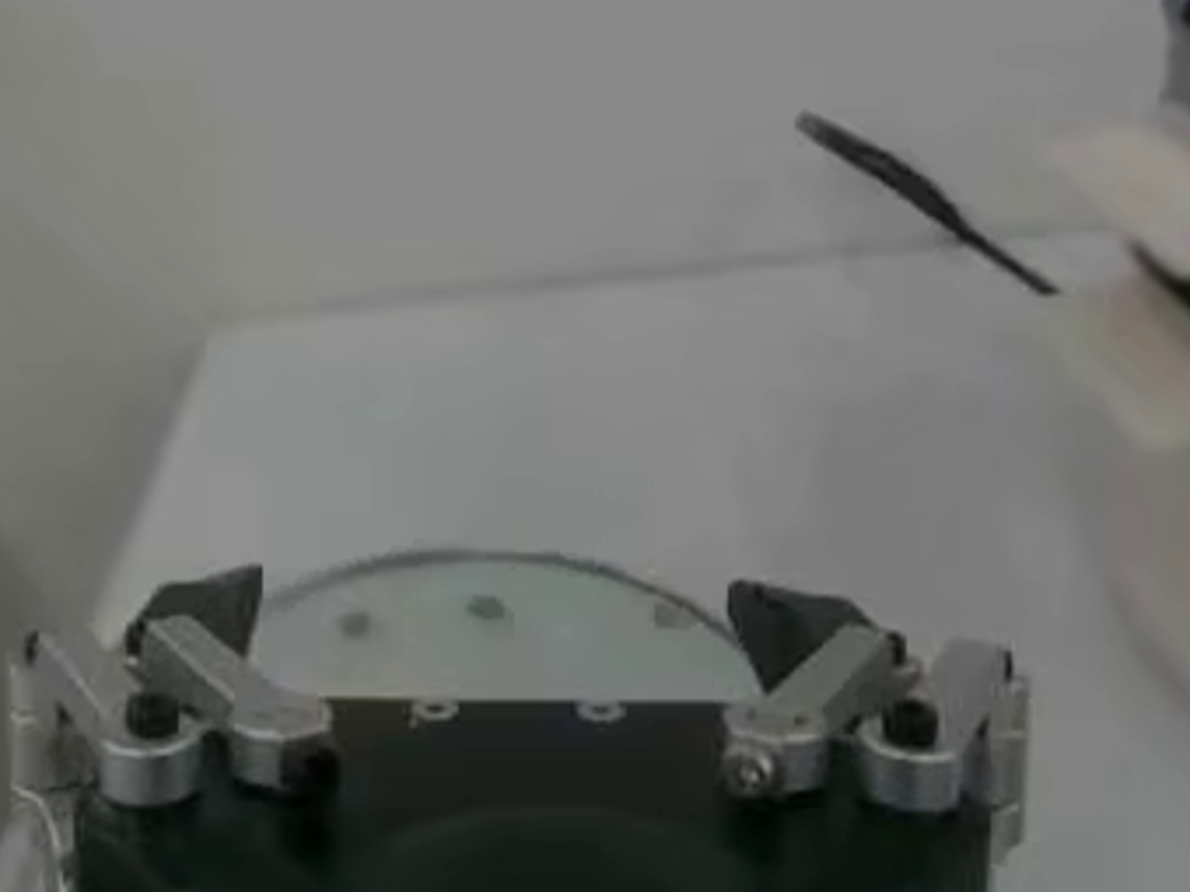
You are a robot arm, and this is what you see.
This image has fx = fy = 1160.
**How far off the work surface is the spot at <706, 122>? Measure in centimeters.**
about 8.9 centimeters

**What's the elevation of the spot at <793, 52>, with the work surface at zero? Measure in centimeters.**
about 12.3 centimeters

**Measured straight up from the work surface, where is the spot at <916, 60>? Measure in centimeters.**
about 11.0 centimeters

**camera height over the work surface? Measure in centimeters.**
about 35.3 centimeters

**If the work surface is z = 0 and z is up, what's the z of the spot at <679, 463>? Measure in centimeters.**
about 0.0 centimeters

